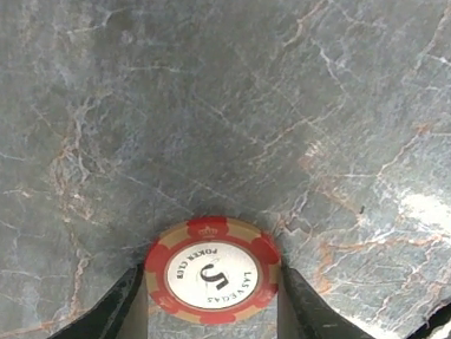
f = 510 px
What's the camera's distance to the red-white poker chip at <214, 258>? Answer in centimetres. 14 cm
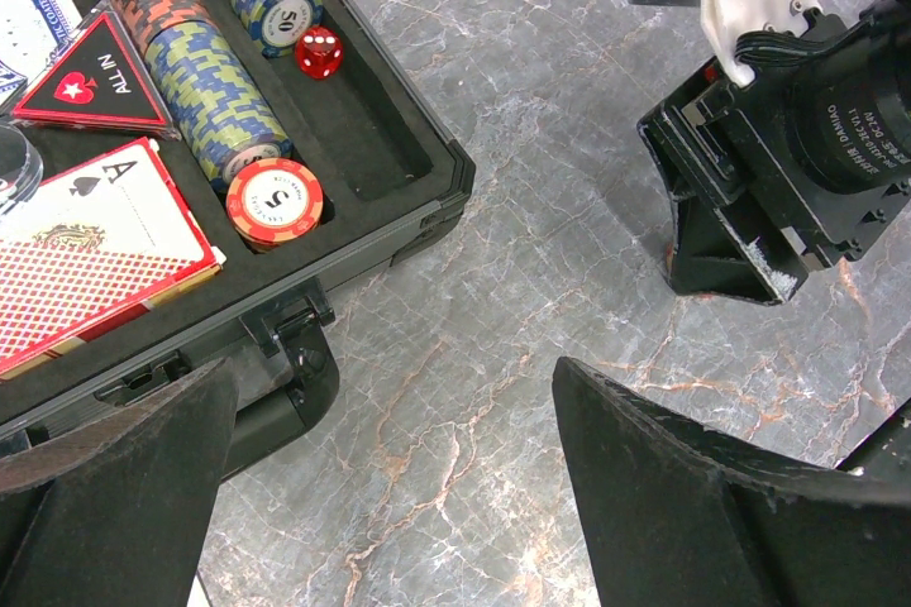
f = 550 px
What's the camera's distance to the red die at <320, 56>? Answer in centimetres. 27 cm
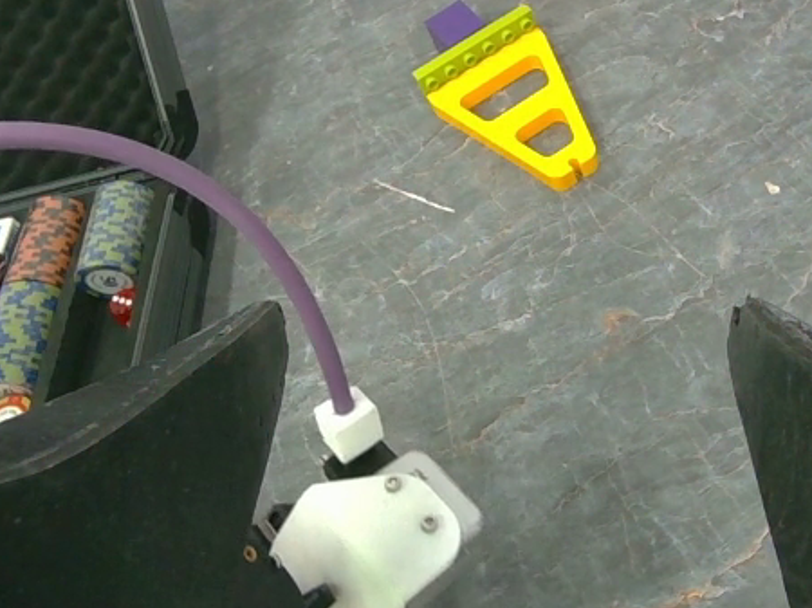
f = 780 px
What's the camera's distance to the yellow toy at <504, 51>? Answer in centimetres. 56 cm
